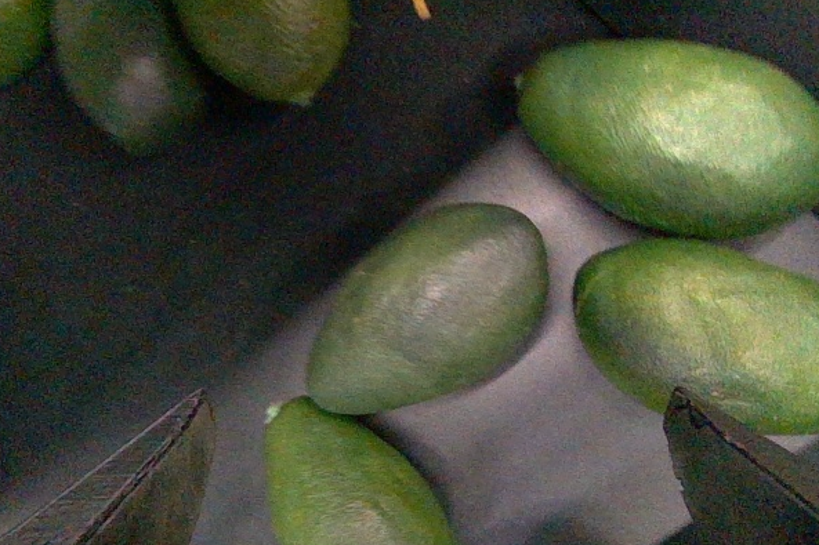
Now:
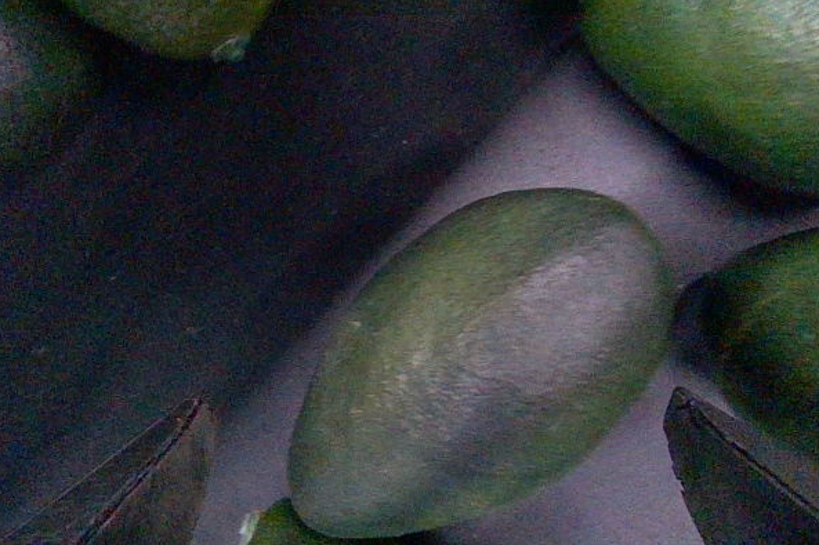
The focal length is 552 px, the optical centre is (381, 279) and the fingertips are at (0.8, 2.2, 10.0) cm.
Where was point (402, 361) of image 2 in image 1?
[386, 291]
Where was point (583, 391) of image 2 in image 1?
[485, 314]
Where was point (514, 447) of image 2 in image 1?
[444, 345]
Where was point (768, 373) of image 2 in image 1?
[595, 319]
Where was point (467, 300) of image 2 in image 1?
[426, 258]
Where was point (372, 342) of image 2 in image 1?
[369, 281]
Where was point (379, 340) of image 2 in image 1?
[373, 279]
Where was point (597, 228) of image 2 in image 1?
[505, 226]
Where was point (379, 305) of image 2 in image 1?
[376, 261]
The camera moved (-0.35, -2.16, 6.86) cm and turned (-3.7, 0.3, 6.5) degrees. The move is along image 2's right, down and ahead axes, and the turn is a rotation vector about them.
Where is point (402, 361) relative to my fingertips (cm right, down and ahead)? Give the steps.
Match in image 1: (386, 291)
Lens distortion: small
Without the rotation = (386, 291) rotated by (3.7, -0.3, -6.5) degrees = (382, 255)
Disparity in y = 255 - 361 = -106 px
Pixels from centre = 255 - 279 = -24 px
Depth = (focal length * move down - pixels from centre * move ahead) / disparity = (552 * (-2.16) - (-24) * 6.86) / (-106) = (-1192.32 - (-164.64)) / (-106) = -1027.68 / (-106) = 9.7 cm
Right of the camera = (x - centre x) * depth / focal length = (402 - 381) * 9.7 / 552 = 0.4 cm
Down from the camera = (y - centre y) * depth / focal length = (361 - 279) * 9.7 / 552 = 1.4 cm
From the fingertips = (right, down, depth) - fingertips = (0.4, 1.4, 9.7) - (0.8, 2.2, 10.0) = (-0.4, -0.8, -0.3) cm
Between the fingers? yes
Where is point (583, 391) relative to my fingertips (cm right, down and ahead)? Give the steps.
Match in image 1: (485, 314)
Lens distortion: small
Without the rotation = (485, 314) rotated by (3.7, -0.3, -6.5) degrees = (483, 267)
Disparity in y = 267 - 391 = -124 px
Pixels from centre = 267 - 279 = -12 px
Depth = (focal length * move down - pixels from centre * move ahead) / disparity = (552 * (-2.16) - (-12) * 6.86) / (-124) = (-1192.32 - (-82.32)) / (-124) = -1110 / (-124) = 9.0 cm
Right of the camera = (x - centre x) * depth / focal length = (583 - 381) * 9.0 / 552 = 3.3 cm
Down from the camera = (y - centre y) * depth / focal length = (391 - 279) * 9.0 / 552 = 1.8 cm
From the fingertips = (right, down, depth) - fingertips = (3.3, 1.8, 9.0) - (0.8, 2.2, 10.0) = (2.5, -0.4, -1.0) cm
Between the fingers? maybe
